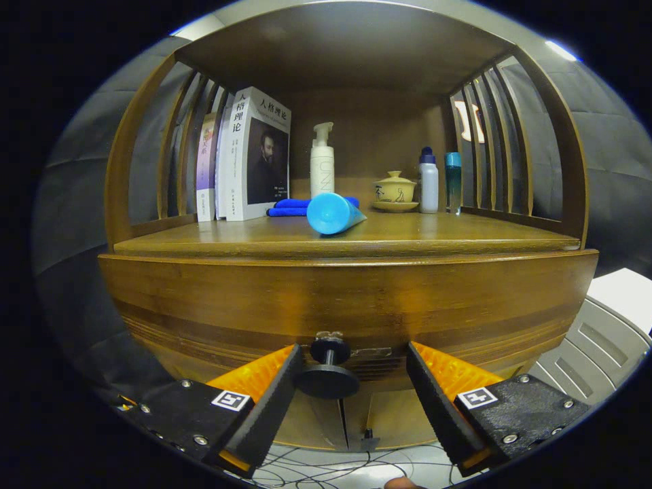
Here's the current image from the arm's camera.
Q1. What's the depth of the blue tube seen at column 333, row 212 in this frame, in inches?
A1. 6.2 inches.

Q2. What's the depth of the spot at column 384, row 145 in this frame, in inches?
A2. 18.1 inches.

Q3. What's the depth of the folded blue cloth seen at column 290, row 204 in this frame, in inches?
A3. 14.1 inches.

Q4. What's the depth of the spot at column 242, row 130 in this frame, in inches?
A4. 11.4 inches.

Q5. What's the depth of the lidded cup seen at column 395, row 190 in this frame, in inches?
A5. 14.1 inches.

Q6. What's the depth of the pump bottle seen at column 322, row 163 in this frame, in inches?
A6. 14.9 inches.

